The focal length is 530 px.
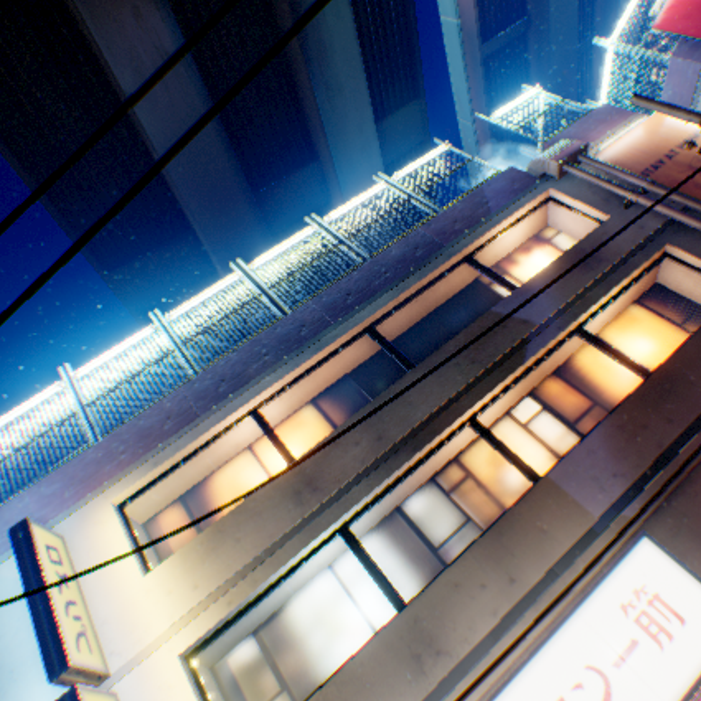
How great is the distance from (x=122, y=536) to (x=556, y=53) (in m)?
29.3

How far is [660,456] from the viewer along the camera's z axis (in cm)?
782

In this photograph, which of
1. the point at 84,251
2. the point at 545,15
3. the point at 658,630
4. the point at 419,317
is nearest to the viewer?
the point at 658,630

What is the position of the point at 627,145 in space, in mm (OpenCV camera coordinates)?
(6741, -4974, 12127)

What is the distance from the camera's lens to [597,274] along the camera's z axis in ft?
33.5

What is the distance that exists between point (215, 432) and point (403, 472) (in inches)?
145

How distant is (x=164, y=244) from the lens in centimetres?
2300

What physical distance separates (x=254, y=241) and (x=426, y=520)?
17616 millimetres

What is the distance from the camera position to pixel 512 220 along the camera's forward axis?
11.9 meters

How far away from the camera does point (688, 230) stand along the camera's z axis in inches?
408

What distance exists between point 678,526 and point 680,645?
1.56 m

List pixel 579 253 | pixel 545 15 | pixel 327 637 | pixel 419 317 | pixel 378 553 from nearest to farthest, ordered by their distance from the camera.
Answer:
pixel 327 637, pixel 378 553, pixel 579 253, pixel 419 317, pixel 545 15

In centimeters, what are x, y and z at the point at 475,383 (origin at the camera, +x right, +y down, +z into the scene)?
(227, 57, 933)

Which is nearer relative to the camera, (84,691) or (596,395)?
(84,691)

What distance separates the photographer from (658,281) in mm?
10998

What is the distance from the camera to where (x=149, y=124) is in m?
18.6

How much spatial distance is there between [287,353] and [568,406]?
555cm

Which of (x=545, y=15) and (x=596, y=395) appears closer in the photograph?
(x=596, y=395)

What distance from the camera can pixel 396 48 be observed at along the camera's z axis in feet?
79.5

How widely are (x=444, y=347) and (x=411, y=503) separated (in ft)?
9.56

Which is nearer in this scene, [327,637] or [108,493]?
[327,637]

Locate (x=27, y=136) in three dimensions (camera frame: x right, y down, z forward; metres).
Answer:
(-10.89, -7.34, 18.41)

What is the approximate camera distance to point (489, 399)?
30.5 ft
